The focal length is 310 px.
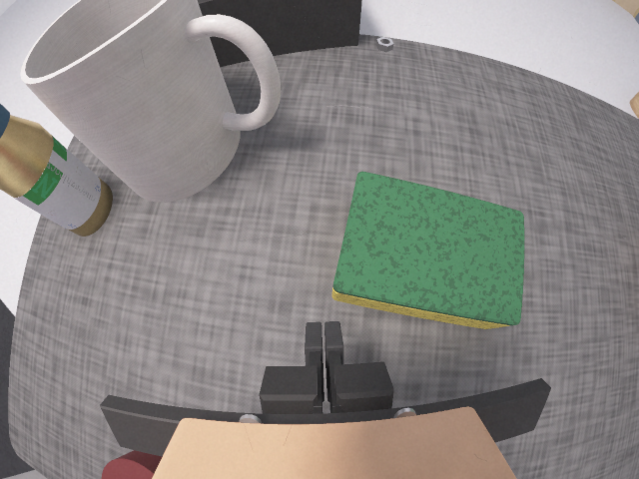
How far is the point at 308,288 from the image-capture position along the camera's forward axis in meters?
0.165

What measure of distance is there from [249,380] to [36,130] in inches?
7.05

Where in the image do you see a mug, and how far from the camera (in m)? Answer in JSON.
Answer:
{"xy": [149, 90], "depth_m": 0.106}

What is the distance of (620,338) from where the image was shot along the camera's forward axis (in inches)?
5.69

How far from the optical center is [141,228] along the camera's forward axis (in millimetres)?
179

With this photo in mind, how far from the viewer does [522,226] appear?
0.452 feet

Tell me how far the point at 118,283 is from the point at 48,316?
7.3 centimetres

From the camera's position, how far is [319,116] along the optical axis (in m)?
0.202

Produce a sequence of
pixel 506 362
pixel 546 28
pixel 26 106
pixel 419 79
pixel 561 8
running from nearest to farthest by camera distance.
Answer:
pixel 506 362
pixel 419 79
pixel 26 106
pixel 546 28
pixel 561 8

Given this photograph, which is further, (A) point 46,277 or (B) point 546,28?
(B) point 546,28

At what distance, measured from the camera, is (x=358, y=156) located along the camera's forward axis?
19.1 centimetres

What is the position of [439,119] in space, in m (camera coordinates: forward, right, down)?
(0.201, 0.086, -0.086)

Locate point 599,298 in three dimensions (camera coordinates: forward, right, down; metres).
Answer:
(0.155, 0.198, 0.042)

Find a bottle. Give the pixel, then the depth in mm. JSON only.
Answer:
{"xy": [50, 177], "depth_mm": 125}

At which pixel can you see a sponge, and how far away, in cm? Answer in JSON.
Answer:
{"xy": [431, 254], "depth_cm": 13.4}

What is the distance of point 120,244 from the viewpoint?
0.576 ft

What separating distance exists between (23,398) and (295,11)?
1.175ft

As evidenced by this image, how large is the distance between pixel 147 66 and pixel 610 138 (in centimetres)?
37.1

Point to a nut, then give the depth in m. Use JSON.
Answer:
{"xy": [384, 44], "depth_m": 0.219}

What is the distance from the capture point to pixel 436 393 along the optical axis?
0.475ft

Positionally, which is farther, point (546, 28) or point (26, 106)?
point (546, 28)
